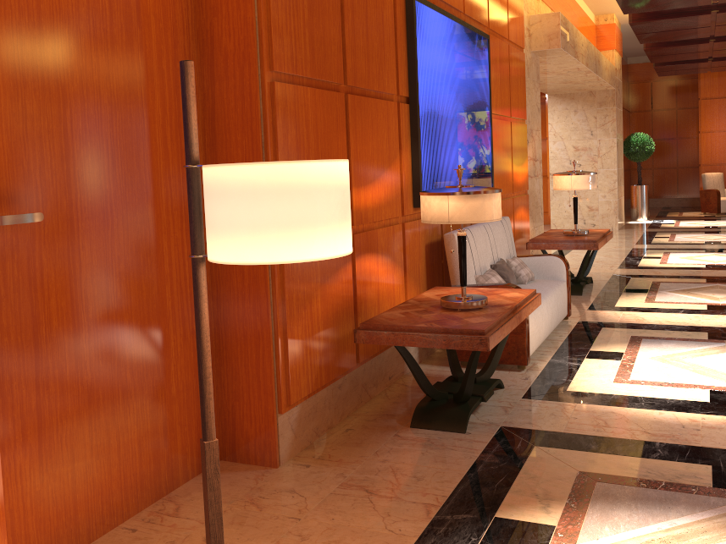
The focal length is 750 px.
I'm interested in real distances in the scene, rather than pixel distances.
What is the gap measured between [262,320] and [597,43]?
41.5ft

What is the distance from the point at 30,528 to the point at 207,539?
1.36 meters

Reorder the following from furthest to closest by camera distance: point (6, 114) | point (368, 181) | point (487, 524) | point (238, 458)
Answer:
point (368, 181) > point (238, 458) > point (487, 524) > point (6, 114)

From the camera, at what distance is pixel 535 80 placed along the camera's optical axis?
9124mm

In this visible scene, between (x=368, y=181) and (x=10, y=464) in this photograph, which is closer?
(x=10, y=464)

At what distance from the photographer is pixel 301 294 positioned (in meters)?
3.74

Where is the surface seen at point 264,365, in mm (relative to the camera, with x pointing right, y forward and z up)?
(-468, 3615, -442)

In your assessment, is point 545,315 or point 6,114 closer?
point 6,114

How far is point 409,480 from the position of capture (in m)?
3.46

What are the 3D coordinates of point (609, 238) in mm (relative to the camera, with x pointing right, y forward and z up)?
(2728, 8281, 376)

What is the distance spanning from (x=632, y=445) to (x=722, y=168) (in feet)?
53.5

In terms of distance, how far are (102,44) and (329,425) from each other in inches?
90.0

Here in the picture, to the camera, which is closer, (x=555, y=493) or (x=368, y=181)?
(x=555, y=493)

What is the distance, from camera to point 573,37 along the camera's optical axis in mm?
9586

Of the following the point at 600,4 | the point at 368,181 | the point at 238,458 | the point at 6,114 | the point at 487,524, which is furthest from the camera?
the point at 600,4

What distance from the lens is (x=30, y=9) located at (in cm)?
265

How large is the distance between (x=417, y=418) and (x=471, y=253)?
167cm

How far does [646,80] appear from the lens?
20313mm

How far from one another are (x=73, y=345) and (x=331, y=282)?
150cm

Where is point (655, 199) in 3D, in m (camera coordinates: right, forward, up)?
(8.12, 20.72, 2.03)

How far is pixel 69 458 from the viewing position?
9.51 feet

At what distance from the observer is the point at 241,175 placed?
1402 mm

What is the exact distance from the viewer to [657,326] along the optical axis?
6251 mm
